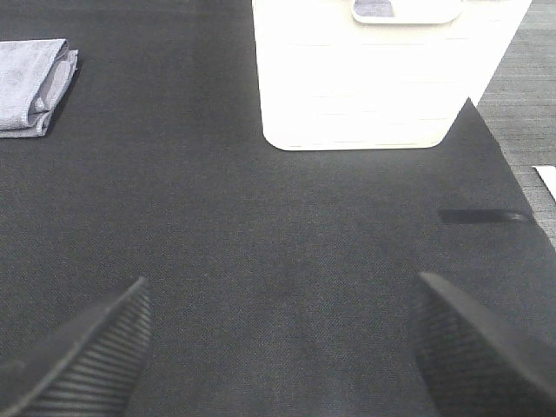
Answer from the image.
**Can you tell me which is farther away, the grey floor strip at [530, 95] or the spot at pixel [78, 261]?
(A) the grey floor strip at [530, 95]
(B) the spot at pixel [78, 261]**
(A) the grey floor strip at [530, 95]

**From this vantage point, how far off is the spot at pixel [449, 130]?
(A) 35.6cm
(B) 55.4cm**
(B) 55.4cm

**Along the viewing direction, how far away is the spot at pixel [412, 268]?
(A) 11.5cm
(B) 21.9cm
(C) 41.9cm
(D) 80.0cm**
(C) 41.9cm

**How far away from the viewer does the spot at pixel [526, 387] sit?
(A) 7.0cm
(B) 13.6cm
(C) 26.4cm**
(A) 7.0cm

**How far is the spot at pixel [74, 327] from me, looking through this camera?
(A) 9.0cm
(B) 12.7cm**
(A) 9.0cm

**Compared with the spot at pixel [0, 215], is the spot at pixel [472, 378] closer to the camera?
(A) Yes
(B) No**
(A) Yes

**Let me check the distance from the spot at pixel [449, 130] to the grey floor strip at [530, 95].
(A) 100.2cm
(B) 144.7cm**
(B) 144.7cm

